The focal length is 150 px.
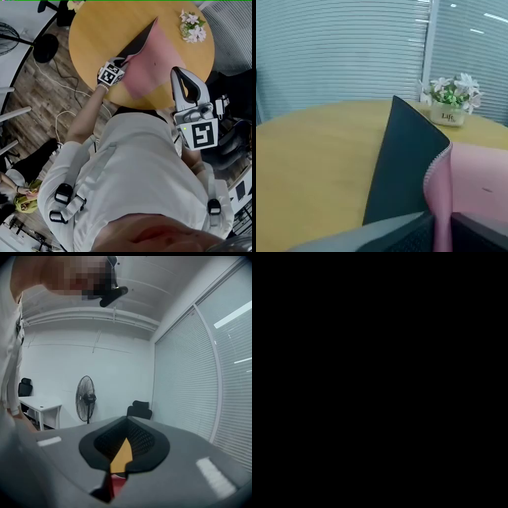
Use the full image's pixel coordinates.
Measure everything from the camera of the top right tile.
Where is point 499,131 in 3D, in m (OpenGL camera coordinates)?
(0.439, -0.014, -0.468)

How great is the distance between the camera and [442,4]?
0.619 metres

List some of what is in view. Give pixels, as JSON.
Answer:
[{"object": "black underside", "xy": [401, 162]}]

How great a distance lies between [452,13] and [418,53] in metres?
0.268

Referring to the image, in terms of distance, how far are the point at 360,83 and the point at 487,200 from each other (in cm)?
80.0

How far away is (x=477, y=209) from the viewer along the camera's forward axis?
0.183 metres

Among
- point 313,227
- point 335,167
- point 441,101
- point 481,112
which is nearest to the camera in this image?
point 313,227

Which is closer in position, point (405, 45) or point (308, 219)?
point (308, 219)

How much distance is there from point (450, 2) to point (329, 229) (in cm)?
94.0

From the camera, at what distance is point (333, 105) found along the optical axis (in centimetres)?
74.4

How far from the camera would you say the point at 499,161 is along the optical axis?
0.949 ft

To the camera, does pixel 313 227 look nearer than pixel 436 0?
Yes

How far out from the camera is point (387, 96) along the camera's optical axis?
0.855 metres

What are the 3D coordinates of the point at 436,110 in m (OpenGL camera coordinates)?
(0.185, 0.056, -0.514)

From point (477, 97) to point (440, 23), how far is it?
1.630 ft

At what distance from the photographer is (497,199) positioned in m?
0.192

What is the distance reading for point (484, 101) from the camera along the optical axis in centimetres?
74.9

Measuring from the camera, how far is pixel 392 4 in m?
0.671
